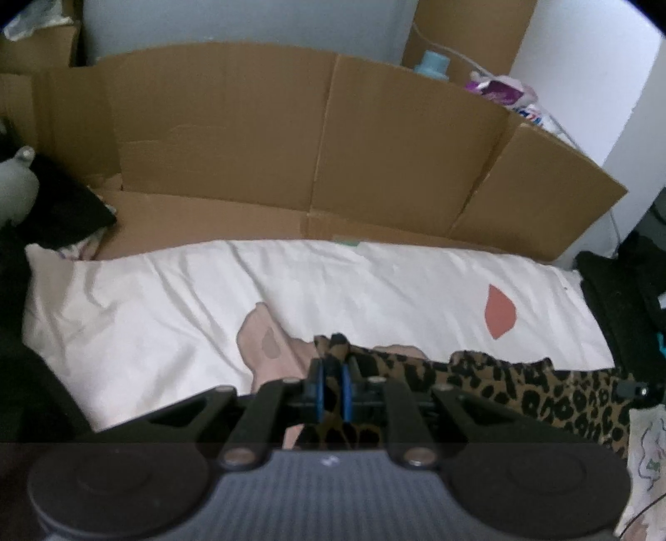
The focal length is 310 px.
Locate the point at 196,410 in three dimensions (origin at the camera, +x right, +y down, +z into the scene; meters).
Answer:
(-0.040, 0.037, 0.079)

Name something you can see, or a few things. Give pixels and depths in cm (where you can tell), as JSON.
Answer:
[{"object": "leopard-print garment", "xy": [520, 387]}, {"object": "cardboard", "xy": [250, 137], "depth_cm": 32.4}, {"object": "bedding", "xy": [167, 308], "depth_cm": 26.1}]

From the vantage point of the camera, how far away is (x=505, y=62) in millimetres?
405

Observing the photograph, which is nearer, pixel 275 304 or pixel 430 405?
pixel 430 405

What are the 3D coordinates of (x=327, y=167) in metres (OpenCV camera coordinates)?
(-0.006, -0.142, 0.351)

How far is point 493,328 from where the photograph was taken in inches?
12.61

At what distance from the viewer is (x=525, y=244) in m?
0.40

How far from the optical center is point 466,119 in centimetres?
28.2

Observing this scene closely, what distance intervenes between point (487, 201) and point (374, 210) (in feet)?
0.49

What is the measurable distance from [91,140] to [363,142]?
390 millimetres

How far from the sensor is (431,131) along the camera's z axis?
0.30m

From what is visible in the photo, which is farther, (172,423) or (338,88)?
(338,88)

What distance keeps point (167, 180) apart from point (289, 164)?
0.18m

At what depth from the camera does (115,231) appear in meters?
0.33

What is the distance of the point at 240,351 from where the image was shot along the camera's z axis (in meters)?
0.25

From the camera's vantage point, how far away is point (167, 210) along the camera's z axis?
36.1 centimetres

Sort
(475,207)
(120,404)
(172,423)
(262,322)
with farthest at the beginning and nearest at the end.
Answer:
(475,207) → (262,322) → (120,404) → (172,423)

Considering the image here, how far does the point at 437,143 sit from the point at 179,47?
30.9 centimetres
